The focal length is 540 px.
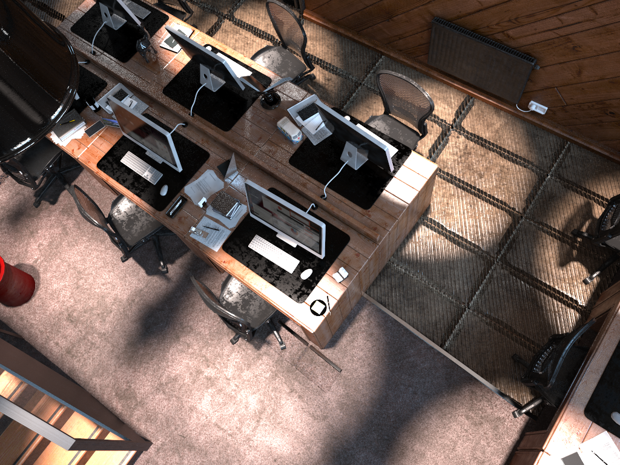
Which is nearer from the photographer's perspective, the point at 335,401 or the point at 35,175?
the point at 335,401

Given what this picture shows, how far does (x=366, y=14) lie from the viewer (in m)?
5.58

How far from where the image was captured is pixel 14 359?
14.0 ft

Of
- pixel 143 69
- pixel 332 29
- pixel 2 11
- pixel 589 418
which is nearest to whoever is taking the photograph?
pixel 2 11

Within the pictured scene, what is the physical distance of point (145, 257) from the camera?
5.29 m

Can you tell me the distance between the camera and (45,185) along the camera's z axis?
5629 millimetres

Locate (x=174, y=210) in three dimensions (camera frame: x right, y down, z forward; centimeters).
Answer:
(-116, -19, 460)

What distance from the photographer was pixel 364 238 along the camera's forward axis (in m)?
4.31

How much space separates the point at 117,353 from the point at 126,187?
5.02ft

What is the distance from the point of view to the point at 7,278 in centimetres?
491

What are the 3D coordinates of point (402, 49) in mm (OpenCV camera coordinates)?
(980, -1944, 5700)

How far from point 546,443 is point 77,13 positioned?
585cm

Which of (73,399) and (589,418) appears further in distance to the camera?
(73,399)

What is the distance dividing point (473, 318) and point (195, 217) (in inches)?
101

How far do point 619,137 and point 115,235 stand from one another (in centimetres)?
453

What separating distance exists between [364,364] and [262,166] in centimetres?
192

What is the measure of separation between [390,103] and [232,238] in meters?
1.87

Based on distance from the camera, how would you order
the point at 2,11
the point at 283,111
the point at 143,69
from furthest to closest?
the point at 143,69 → the point at 283,111 → the point at 2,11

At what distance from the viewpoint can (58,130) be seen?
501 cm

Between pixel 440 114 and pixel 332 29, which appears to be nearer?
pixel 440 114

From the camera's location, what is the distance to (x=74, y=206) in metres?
5.61

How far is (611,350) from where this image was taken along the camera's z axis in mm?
3774

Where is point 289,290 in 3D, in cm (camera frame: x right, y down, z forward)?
(-16, 46, 421)
